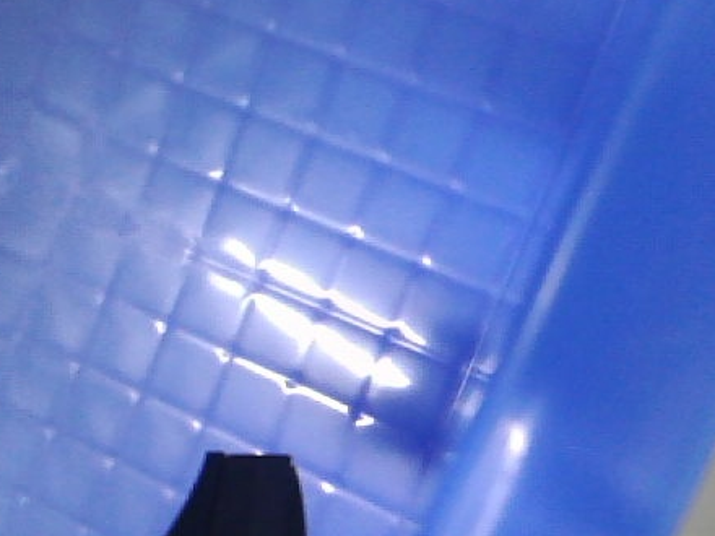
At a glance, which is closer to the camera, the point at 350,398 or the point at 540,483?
the point at 540,483

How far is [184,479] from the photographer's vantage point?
0.774ft

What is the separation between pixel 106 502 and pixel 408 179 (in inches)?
5.15

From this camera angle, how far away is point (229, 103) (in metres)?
0.232

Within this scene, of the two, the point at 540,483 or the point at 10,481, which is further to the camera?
the point at 10,481

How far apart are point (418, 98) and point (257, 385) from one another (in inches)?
3.70

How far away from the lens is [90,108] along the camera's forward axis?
0.239 meters

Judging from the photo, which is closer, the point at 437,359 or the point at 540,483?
the point at 540,483

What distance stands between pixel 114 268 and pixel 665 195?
19.0 cm

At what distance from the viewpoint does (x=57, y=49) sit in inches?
9.48

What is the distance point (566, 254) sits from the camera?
0.087m

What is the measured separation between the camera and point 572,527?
75 mm

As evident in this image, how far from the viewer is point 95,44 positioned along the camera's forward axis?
239 millimetres

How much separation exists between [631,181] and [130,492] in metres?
0.199

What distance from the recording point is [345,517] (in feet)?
0.751

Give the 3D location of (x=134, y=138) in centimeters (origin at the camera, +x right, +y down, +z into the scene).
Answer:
(-6.5, -3.8, 23.8)

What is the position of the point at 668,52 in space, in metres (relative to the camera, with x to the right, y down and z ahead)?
(0.032, -0.022, 0.082)

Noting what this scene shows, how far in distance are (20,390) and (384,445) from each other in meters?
0.111

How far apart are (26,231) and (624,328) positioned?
0.208 m

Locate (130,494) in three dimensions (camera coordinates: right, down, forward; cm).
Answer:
(-6.7, 6.7, 23.8)

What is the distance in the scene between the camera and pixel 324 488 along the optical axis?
9.01 inches
